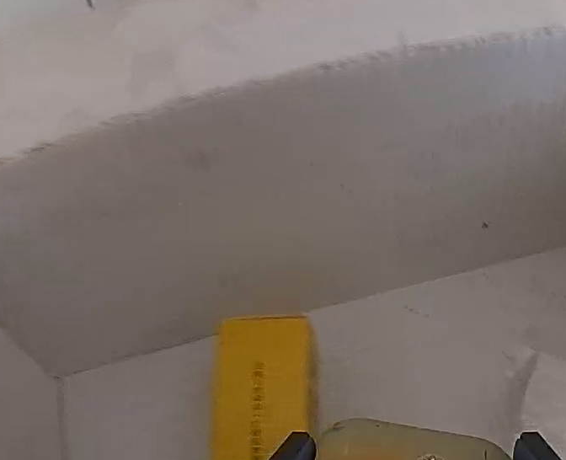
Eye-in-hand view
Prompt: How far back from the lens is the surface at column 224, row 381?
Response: ~0.199 meters.

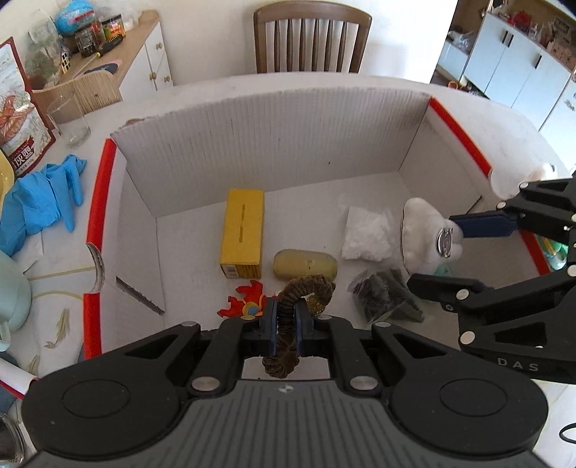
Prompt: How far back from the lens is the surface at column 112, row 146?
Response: ~0.157 meters.

